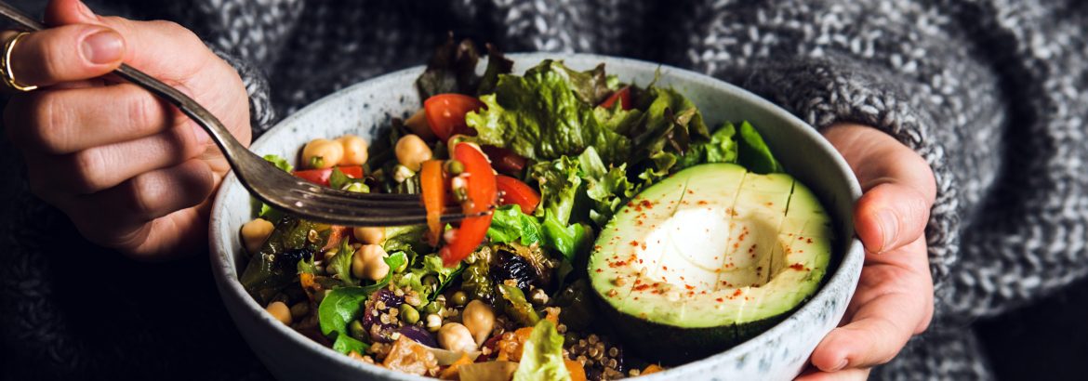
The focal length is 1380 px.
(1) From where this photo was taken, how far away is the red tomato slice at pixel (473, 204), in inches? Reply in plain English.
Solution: Its depth is about 18 inches.
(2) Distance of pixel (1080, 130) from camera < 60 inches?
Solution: yes
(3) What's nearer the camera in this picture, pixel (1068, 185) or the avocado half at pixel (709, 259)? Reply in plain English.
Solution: The avocado half at pixel (709, 259) is closest.
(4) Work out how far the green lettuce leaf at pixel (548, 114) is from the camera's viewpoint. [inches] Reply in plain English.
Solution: Around 22 inches.
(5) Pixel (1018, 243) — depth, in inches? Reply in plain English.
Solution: Looks like 26 inches.
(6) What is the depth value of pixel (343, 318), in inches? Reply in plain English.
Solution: Close to 18 inches.
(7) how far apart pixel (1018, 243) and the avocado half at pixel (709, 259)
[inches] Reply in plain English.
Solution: The distance is about 9 inches.
